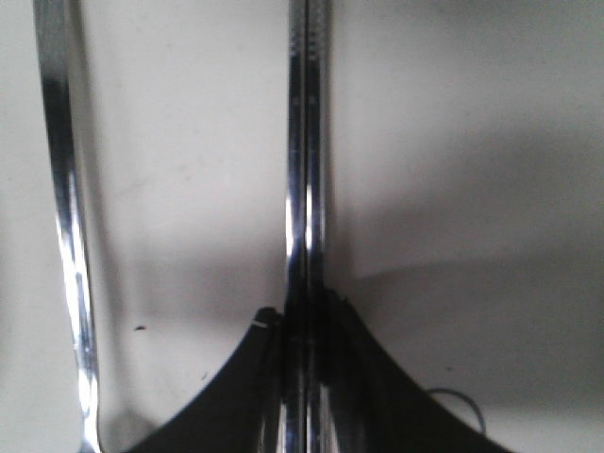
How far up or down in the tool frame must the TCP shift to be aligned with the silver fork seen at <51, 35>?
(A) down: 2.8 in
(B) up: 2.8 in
B
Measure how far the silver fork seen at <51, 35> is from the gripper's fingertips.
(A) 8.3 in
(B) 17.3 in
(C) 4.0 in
C
